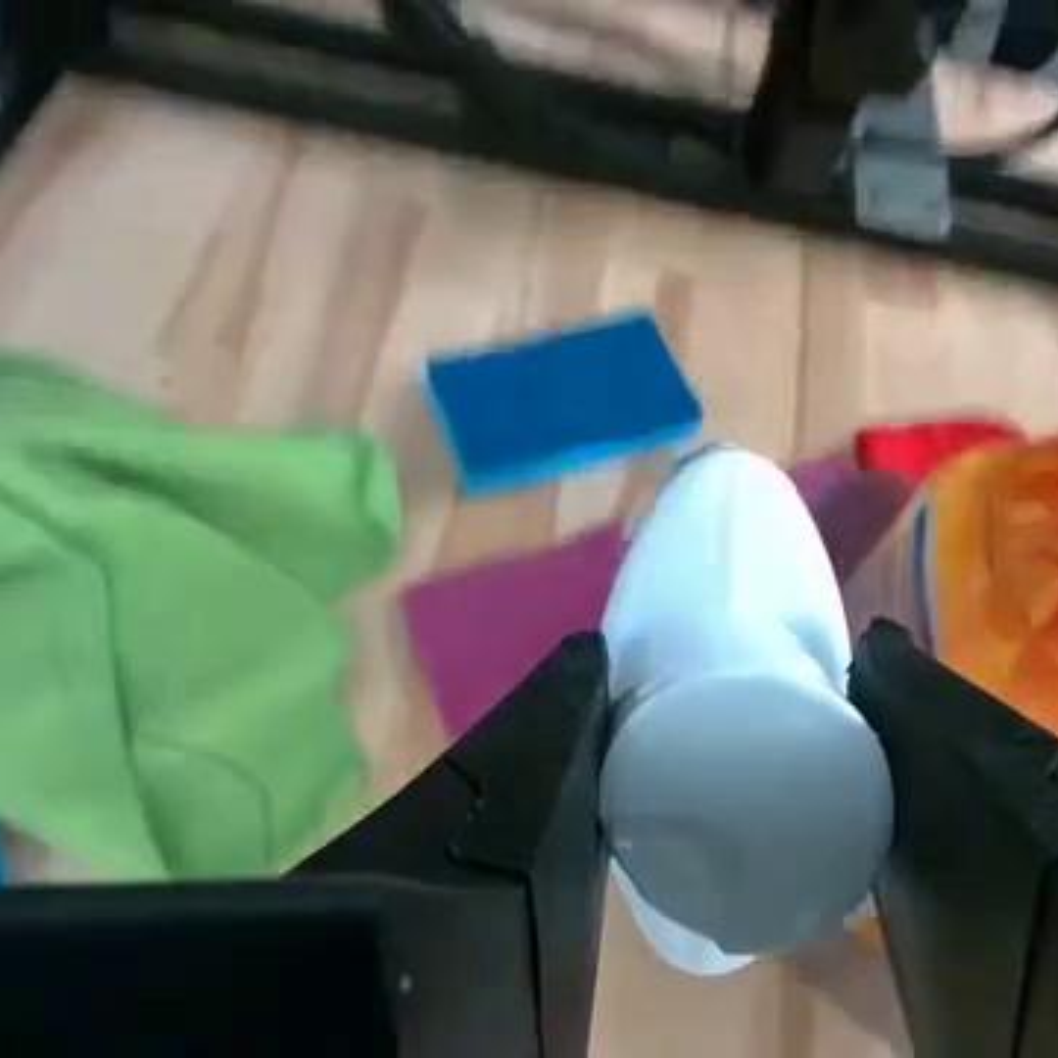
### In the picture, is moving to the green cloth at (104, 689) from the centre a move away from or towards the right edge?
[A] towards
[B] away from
[B] away from

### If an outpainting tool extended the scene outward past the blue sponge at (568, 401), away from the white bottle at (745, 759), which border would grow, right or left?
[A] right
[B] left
[B] left

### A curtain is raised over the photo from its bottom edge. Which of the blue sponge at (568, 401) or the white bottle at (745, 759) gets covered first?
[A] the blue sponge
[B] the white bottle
[B] the white bottle

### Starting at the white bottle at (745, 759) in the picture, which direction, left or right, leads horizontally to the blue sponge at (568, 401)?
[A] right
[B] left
[B] left

